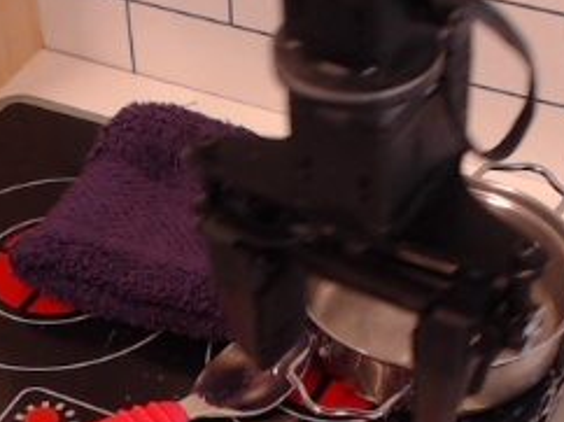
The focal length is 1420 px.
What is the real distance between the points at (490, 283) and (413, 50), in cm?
6.3
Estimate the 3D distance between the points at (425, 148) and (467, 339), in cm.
4.9
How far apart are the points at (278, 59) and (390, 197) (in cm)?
4.4
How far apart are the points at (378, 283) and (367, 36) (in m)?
0.078
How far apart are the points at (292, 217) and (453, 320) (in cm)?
6.0
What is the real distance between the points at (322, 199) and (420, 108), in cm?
3.4
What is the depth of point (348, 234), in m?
0.356
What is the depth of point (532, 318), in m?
0.362
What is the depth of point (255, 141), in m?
0.384
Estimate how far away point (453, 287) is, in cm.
36.0
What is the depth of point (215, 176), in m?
0.386
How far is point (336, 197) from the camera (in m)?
0.353
